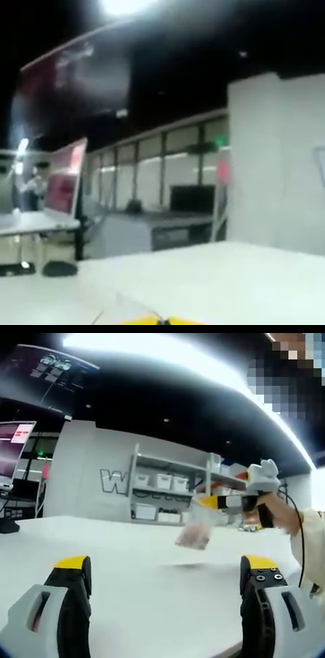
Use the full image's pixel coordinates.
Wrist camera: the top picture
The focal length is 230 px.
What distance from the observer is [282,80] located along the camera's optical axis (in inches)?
106.27

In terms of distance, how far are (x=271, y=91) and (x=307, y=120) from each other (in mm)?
589

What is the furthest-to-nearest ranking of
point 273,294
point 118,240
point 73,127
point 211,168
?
point 211,168
point 118,240
point 73,127
point 273,294

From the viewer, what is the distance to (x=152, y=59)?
2.96 m

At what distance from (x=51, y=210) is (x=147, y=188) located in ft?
13.30

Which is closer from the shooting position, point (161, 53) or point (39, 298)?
point (39, 298)

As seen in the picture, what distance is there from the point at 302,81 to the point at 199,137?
2.10m

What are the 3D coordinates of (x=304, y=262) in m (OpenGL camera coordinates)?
(0.558, -0.352, -0.718)

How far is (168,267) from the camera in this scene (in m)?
0.67

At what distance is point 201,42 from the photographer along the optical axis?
8.270ft

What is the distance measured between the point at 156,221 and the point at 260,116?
1.84 meters

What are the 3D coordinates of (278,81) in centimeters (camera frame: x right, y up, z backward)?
(147.5, 111.8, -264.5)

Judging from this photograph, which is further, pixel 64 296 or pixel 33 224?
pixel 33 224

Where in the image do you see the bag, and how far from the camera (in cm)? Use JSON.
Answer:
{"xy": [120, 308], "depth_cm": 36.8}

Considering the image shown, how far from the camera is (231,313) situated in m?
0.36

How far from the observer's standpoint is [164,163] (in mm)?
4614

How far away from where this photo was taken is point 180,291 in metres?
0.48

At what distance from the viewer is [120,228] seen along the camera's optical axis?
2.54 m
